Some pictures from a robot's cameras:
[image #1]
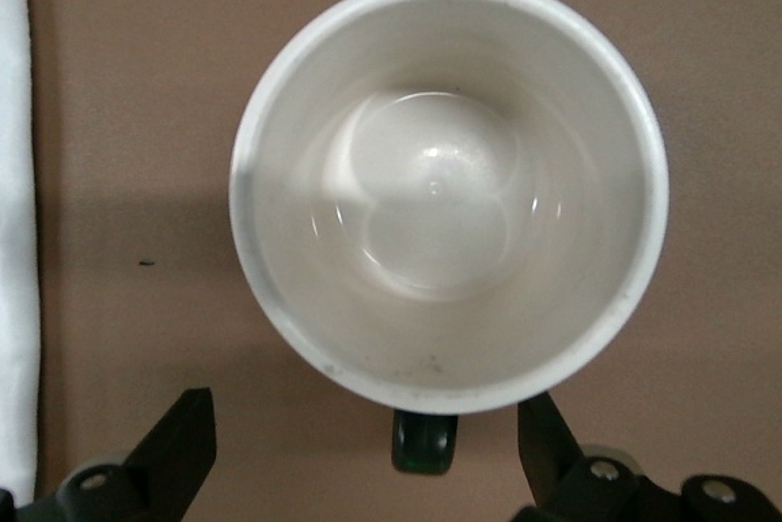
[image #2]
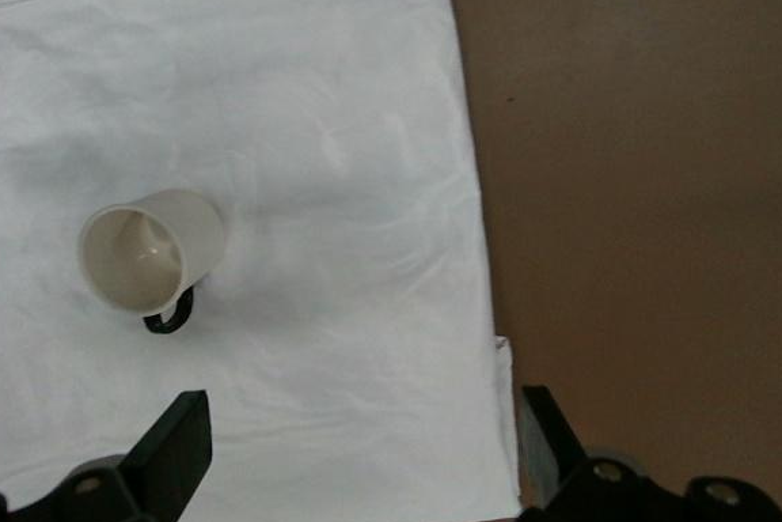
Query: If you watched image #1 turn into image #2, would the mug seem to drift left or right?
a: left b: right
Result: a
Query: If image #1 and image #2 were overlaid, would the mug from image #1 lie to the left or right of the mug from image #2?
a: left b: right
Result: b
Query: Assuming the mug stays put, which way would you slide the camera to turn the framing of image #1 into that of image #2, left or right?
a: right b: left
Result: a
